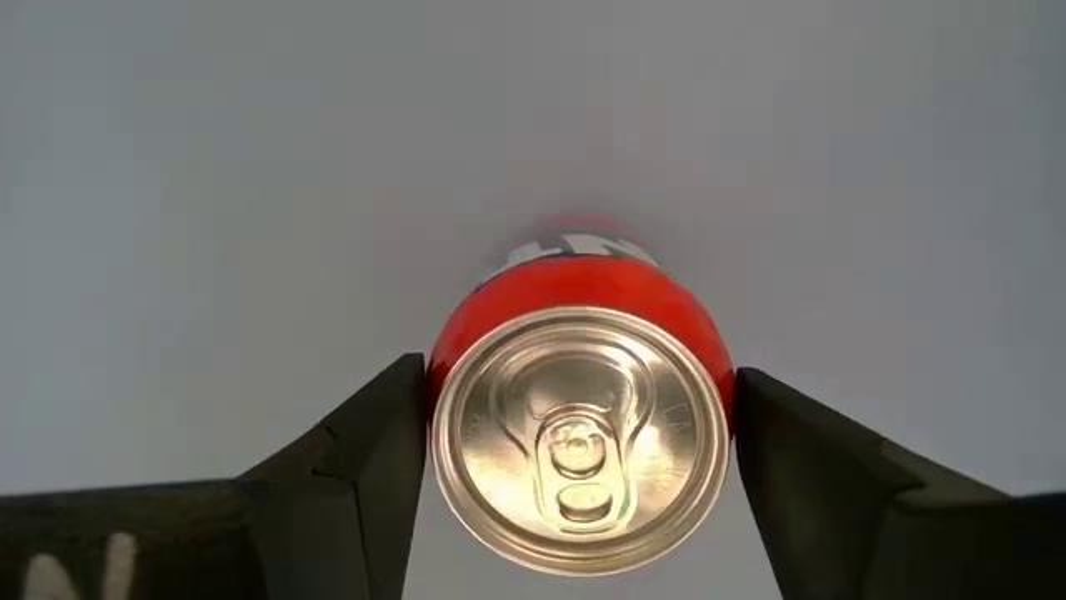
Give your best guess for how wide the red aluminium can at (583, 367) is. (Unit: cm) ~5.8 cm
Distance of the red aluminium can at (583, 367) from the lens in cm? ~9.2 cm
